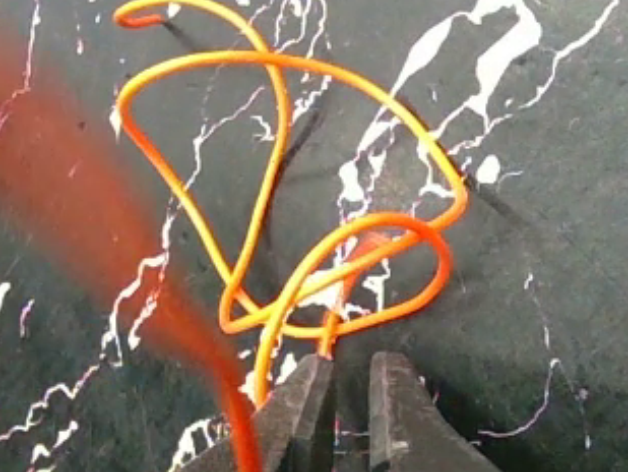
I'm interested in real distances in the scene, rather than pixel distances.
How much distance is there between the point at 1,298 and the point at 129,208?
4.9 centimetres

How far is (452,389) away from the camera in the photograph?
0.146 meters

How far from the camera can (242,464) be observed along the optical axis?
0.300 ft

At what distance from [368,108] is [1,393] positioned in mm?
121

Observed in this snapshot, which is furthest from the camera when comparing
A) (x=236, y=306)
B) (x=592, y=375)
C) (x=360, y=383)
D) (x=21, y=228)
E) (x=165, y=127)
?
(x=21, y=228)

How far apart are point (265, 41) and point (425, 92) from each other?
0.042 meters

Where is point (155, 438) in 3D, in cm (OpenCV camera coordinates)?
(-3.3, 4.3, 18.7)

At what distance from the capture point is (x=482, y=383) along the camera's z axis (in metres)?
0.143

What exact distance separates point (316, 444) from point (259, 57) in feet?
0.290

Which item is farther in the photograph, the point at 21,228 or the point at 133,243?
the point at 21,228

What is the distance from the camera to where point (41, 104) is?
0.750 ft

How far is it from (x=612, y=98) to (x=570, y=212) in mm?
19

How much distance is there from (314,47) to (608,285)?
0.253ft

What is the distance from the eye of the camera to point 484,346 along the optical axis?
143 mm

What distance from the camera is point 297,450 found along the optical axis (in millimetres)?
110

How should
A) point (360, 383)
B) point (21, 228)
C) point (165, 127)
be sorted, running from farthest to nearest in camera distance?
1. point (21, 228)
2. point (165, 127)
3. point (360, 383)

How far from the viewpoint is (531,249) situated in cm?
14.1

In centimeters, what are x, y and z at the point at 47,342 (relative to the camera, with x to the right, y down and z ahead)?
(-6.2, 2.5, 21.3)

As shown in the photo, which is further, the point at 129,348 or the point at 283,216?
the point at 129,348

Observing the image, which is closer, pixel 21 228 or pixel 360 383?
pixel 360 383

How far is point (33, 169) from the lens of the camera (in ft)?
0.745

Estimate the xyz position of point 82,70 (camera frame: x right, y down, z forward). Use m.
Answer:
(-0.055, -0.040, 0.221)

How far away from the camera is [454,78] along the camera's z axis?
155 millimetres
